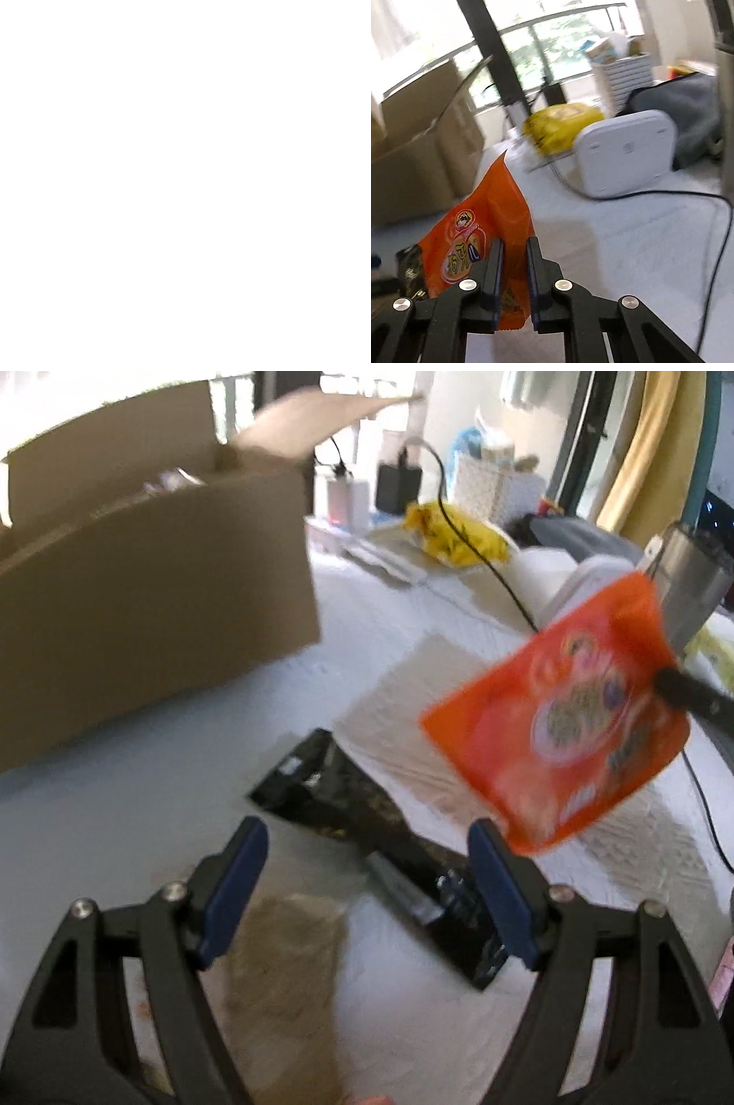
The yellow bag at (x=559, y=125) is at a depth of 30 centimeters.
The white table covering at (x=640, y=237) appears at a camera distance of 20 centimeters.
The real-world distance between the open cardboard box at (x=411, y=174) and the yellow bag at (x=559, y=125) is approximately 23 centimeters.
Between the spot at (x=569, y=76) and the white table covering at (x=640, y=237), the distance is 199 centimeters.
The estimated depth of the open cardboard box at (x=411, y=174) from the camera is 28 centimeters.
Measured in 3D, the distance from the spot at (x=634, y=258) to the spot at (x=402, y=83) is 225 centimeters.
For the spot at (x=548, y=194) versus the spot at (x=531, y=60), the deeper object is the spot at (x=531, y=60).
